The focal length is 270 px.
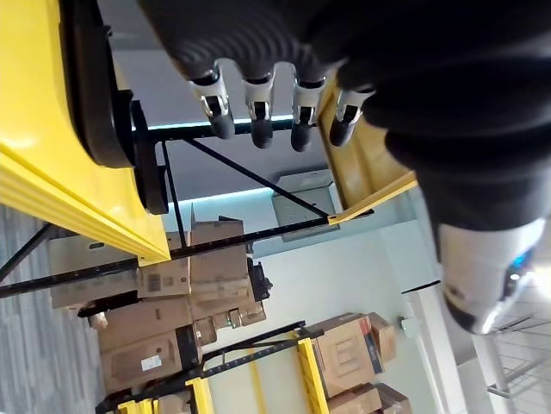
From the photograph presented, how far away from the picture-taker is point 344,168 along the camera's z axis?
0.812 meters

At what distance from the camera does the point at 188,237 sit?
1.274 metres

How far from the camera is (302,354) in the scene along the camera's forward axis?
70.76 inches

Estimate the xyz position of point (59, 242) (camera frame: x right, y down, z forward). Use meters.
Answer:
(-0.882, 0.083, 1.078)

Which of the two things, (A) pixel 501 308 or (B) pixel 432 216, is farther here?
(A) pixel 501 308

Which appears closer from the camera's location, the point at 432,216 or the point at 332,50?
the point at 332,50

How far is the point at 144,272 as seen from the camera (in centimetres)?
114.7

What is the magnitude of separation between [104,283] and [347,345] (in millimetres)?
1527

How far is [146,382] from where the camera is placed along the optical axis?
1.357m

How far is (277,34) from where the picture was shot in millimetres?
68

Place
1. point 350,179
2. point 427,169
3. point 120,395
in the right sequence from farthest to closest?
point 120,395
point 350,179
point 427,169

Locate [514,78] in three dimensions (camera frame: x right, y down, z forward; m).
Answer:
(0.059, -0.036, 0.068)

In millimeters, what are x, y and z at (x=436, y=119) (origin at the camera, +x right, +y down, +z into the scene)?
(50, -33, 87)

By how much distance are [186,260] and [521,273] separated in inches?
48.34

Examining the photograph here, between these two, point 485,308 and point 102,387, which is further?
point 102,387

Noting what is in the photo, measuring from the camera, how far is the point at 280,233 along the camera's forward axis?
2.756 ft

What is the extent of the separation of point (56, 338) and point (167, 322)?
1.535 feet

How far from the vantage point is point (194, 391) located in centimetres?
134.8

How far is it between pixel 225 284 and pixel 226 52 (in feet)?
4.379

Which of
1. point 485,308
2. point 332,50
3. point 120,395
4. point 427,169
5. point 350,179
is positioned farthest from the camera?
point 120,395

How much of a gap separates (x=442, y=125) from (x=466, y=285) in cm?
9.4

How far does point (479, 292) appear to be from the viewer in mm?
140

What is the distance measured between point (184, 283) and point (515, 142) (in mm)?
1259
